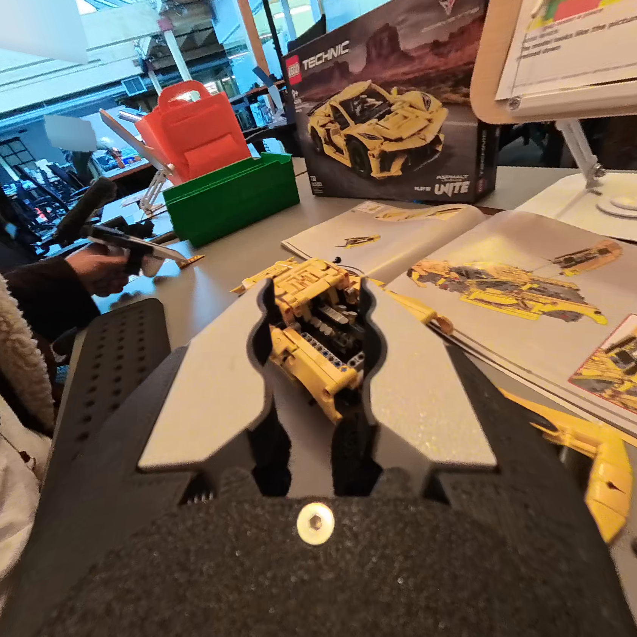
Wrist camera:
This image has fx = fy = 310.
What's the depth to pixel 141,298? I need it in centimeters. Around 53.1 cm.
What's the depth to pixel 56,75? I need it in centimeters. Around 471.1 cm.
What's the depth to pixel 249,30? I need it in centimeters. Around 435.1 cm.
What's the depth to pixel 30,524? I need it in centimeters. Around 21.9 cm.
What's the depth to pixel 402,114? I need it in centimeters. Around 46.1 cm.
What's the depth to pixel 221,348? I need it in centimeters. Around 9.3 cm.
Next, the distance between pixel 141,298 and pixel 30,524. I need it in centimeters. Around 37.5 cm.
